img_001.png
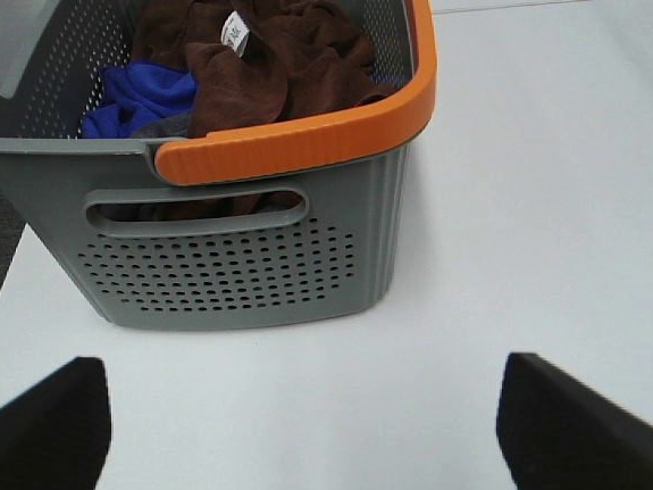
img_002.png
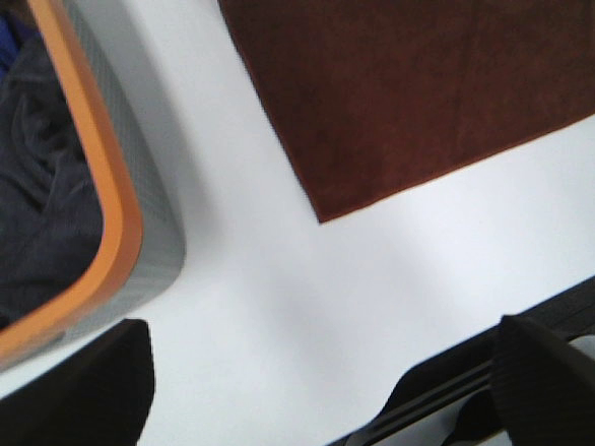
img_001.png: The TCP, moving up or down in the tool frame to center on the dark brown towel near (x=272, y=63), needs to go 0.05 metres up.
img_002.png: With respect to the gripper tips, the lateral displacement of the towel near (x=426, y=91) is 0.10 metres right.
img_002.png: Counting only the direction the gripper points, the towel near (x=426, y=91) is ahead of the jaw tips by 0.37 metres.
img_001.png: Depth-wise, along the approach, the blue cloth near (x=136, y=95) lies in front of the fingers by 0.38 metres.
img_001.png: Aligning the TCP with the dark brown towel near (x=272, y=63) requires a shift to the left.
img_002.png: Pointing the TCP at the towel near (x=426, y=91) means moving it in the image up.
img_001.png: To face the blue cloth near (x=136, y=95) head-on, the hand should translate 0.13 metres left and 0.02 metres up.
